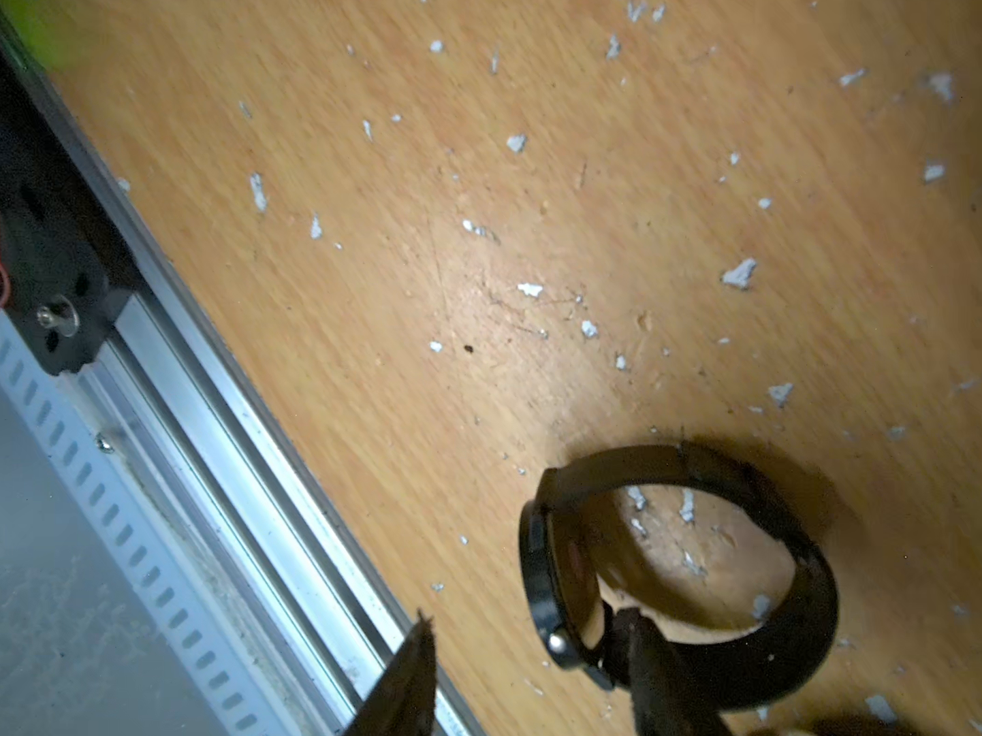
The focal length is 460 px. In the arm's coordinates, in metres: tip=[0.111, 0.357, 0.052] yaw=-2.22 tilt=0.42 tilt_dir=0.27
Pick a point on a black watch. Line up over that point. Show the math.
Black watch: at (751, 670)
Where the gripper would land: (538, 614)
Gap right in the image ≈ 0.049 m
Gap up in the image ≈ -0.020 m
Image right, in the arm's axes = (cos(yaw), sin(yaw)) = (cos(-2.22), sin(-2.22)) = (-0.605, -0.797)
Image up, in the arm's axes = (-sin(yaw), cos(yaw)) = (0.797, -0.605)
Move = gap right × image right + gap up × image up = 0.049 × (-0.605, -0.797) + (-0.020) × (0.797, -0.605) = (-0.046, -0.027) m
Target = tip + move = (0.111, 0.357) + (-0.046, -0.027) = (0.065, 0.330) m
Distance to move = √((-0.046)² + (-0.027)²) = 0.053 m
Already lined up (within 0.02 m)? 0.053 ≥ 0.02, so no
